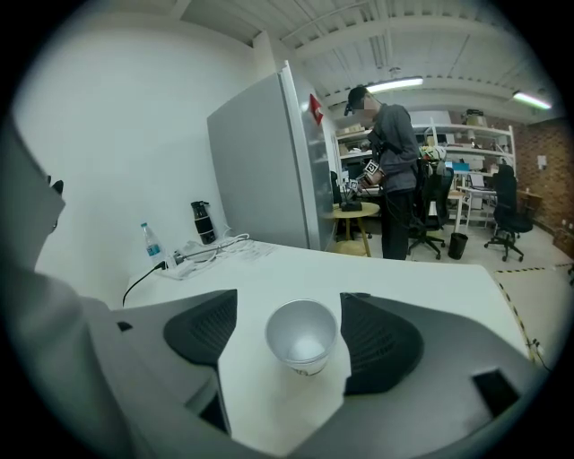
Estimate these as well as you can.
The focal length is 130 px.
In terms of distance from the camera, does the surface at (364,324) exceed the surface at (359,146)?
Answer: no
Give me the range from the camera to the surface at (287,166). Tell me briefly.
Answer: It's 51.8cm away.
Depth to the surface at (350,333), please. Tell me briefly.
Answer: I'd estimate 6.9cm.
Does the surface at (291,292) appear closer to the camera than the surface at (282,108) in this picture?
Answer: yes
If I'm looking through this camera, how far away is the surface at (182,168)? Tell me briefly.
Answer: Around 64.0cm.
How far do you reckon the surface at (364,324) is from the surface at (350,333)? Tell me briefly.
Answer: 1.7cm
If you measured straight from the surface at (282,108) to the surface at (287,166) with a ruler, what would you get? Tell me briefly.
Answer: approx 24.2cm
